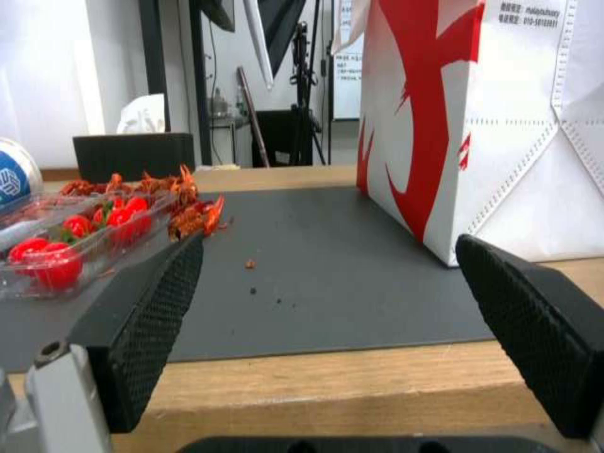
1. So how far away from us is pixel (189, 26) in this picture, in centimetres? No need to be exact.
118
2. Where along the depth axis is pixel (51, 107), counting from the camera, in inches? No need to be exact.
28
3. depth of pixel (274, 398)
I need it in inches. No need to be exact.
6
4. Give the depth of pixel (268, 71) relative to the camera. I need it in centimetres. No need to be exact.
124
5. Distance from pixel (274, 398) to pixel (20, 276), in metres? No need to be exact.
0.23
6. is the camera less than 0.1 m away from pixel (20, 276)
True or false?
false
